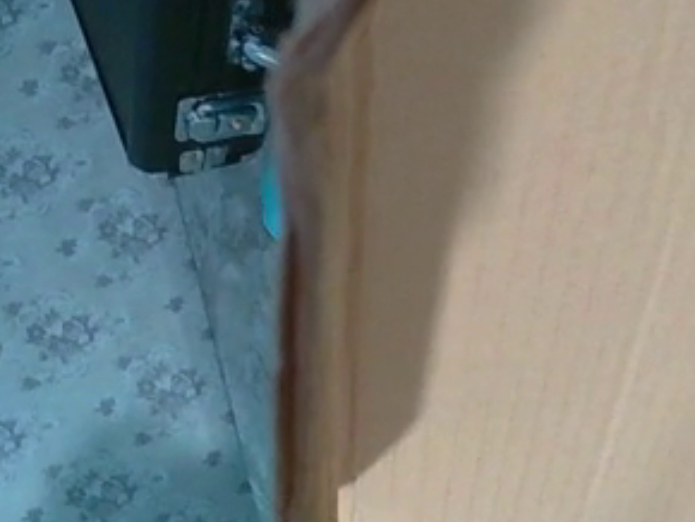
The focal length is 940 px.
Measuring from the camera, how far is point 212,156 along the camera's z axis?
418mm

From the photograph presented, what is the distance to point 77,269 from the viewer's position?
65.7 centimetres

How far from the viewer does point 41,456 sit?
0.64 metres

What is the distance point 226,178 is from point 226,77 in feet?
0.51

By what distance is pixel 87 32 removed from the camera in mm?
438

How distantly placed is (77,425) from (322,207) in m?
0.65

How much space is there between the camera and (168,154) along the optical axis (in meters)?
0.41

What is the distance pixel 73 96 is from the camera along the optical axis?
661 millimetres

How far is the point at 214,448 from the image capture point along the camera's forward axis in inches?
27.04

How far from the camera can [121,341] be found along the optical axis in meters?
0.67

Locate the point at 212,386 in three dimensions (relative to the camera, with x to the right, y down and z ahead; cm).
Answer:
(-10.0, 9.2, 68.8)

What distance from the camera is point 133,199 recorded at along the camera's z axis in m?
0.67

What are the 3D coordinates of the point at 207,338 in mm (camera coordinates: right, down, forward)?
(-104, 57, 689)

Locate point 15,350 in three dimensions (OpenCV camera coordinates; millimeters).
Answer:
(-229, 62, 638)
